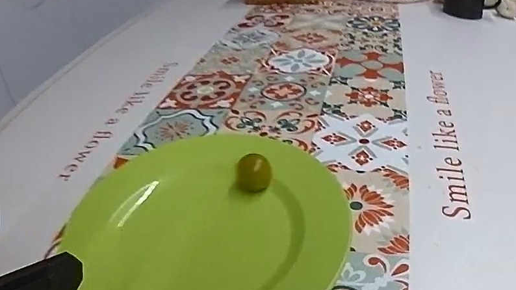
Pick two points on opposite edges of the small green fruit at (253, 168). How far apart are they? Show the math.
True size ~ 3.2 cm
Edges: (253, 153), (253, 194)
Size in the image = 194 - 153 = 41 px
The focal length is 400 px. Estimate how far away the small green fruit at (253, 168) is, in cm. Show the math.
Distance = focal length * true size / size in the image = 400 * 3.2 / 41 = 31.2 cm
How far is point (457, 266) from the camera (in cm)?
26.0
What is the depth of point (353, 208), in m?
0.309
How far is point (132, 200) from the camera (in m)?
0.316
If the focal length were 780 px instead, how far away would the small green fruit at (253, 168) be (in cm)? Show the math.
Distance = focal length * true size / size in the image = 780 * 3.2 / 41 = 60.9 cm
